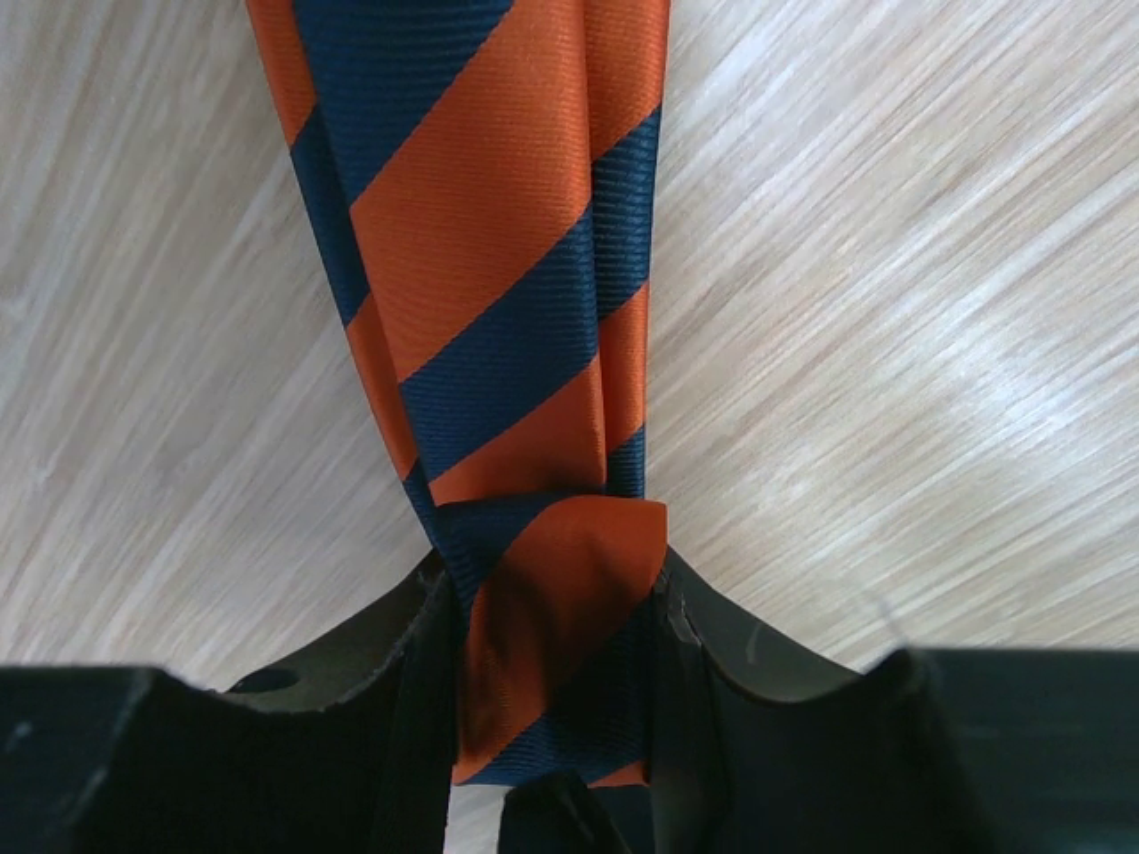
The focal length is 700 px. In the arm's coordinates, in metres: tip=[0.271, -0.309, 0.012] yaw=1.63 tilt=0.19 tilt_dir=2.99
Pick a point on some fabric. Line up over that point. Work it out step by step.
Fabric: at (472, 137)
Going straight down, the gripper lands at: (555, 515)
Gap right in the image ≈ -0.010 m
Gap up in the image ≈ 0.083 m
Image right, in the arm's axes = (cos(yaw), sin(yaw)) = (cos(1.63), sin(1.63)) = (-0.059, 0.998)
Image up, in the arm's axes = (-sin(yaw), cos(yaw)) = (-0.998, -0.059)
Move = gap right · image right + gap up · image up = -0.010 · (-0.059, 0.998) + 0.083 · (-0.998, -0.059) = (-0.082, -0.015) m
New position = tip + move = (0.271, -0.309) + (-0.082, -0.015) = (0.189, -0.324) m
Length of the move = √((-0.082)² + (-0.015)²) = 0.083 m
Lined up to begin with (within 0.02 m)? 0.083 ≥ 0.02, so no
